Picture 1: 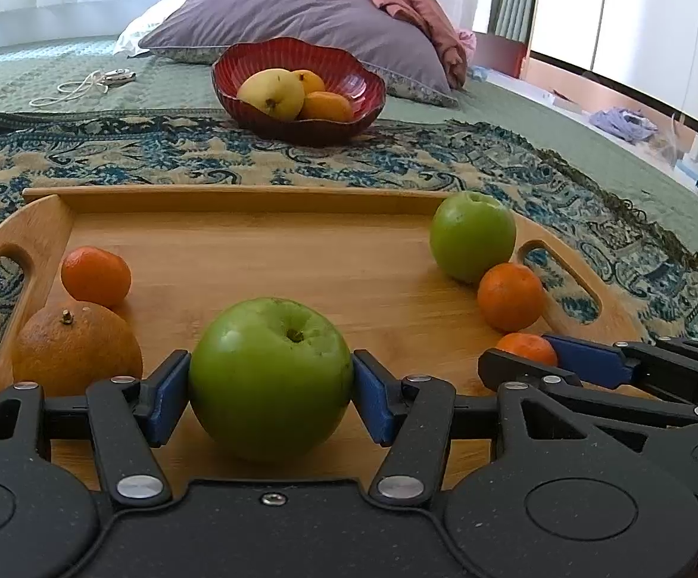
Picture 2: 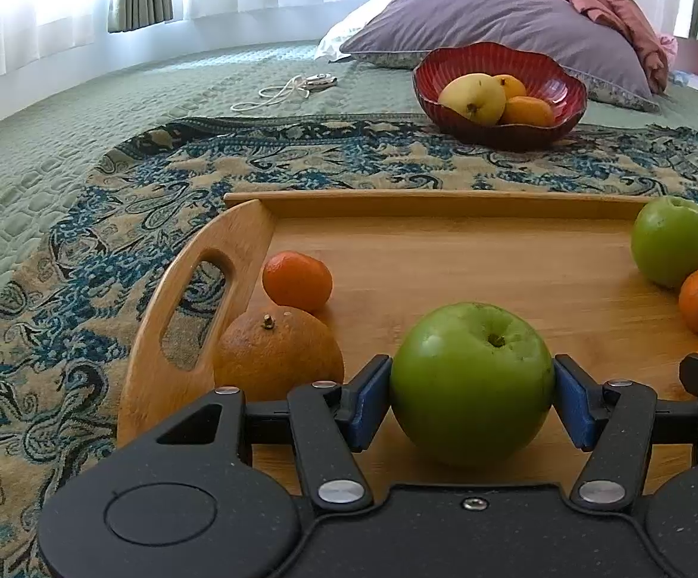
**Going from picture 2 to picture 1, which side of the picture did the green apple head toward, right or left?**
Left

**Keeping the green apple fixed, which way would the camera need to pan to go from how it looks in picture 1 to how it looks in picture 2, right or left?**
Left

